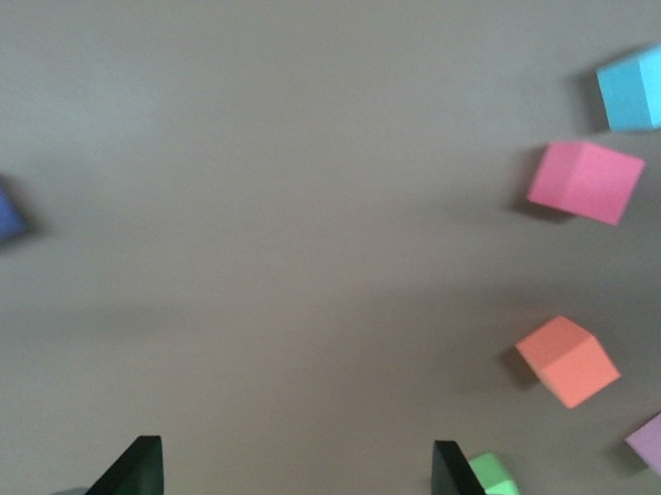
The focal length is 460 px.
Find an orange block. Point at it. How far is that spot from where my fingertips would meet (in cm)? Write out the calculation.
Where the fingertips would meet: at (298, 462), depth ≈ 16.4 cm
Orange block: at (564, 354), depth ≈ 44.7 cm
Ahead = object depth − fingertip depth = 44.7 − 16.4 = 28.3 cm
Right of the fingertips ≈ 24.3 cm
Down from the fingertips ≈ 0.2 cm
Total distance = √(ahead² + right² + down²) = √(28.3² + 24.3² + 0.2²) = 37.3 cm
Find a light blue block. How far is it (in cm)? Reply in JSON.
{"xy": [650, 88], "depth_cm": 38.3}
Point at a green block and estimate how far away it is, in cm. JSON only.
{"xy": [491, 470], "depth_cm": 52.1}
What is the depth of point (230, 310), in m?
0.48
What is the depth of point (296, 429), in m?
0.53
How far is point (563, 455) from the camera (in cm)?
55.8
